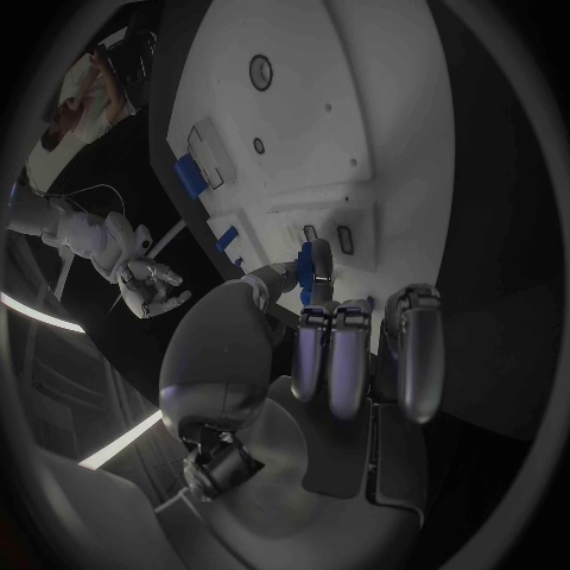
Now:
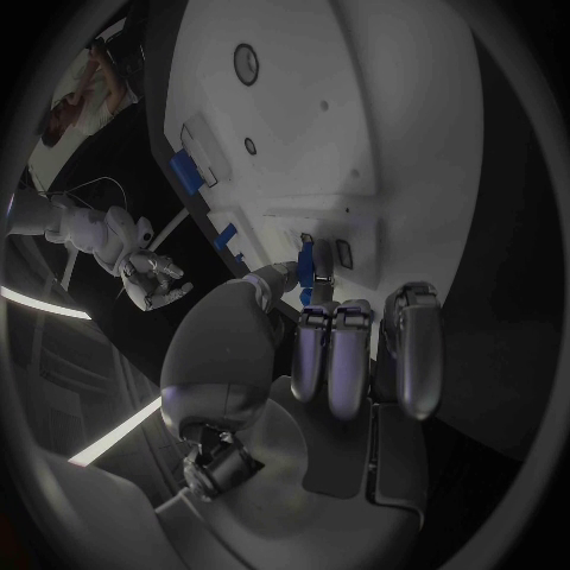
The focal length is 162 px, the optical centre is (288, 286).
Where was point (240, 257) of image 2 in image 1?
[239, 261]
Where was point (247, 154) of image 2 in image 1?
[255, 154]
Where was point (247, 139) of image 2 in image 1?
[256, 139]
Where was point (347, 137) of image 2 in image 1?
[347, 133]
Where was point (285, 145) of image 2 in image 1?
[292, 143]
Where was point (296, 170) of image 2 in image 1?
[301, 165]
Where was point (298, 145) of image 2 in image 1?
[304, 142]
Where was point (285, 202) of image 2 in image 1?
[289, 199]
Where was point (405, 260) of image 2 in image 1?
[400, 240]
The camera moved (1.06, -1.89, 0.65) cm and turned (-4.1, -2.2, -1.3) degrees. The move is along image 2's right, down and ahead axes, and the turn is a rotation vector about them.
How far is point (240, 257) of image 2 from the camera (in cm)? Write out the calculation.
Match in image 1: (239, 261)
Lens distortion: small
Without the rotation = (239, 261) rotated by (4.1, 2.2, 1.3) degrees = (246, 248)
Shift in y = 248 - 257 = -9 px, too small to triangulate
Depth ~ 30.5 cm
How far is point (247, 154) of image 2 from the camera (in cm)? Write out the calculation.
Match in image 1: (255, 154)
Lens distortion: too large to triangulate
Depth ~ 11.4 cm
